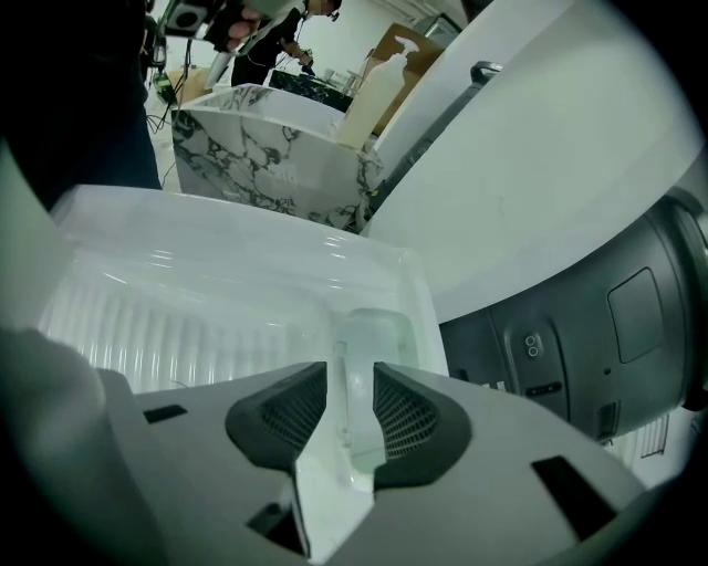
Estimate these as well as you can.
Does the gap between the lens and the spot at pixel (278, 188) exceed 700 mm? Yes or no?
no
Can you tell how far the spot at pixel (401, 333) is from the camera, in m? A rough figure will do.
0.16 m
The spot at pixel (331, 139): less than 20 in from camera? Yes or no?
yes
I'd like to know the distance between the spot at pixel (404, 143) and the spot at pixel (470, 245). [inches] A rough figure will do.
36 in
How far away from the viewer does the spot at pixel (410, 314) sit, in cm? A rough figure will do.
17 cm
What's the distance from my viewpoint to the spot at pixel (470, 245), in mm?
149 mm
